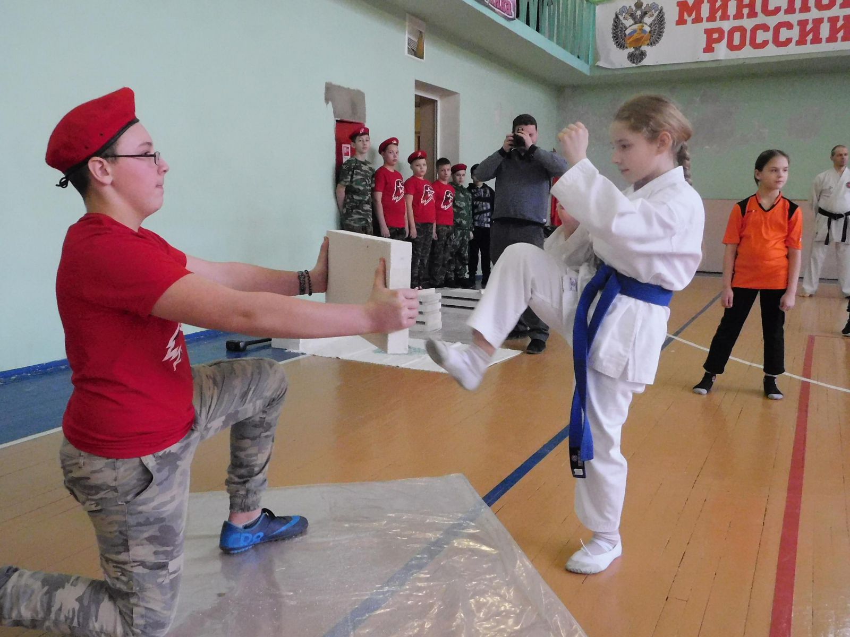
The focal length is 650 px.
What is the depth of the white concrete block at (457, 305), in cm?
652.0
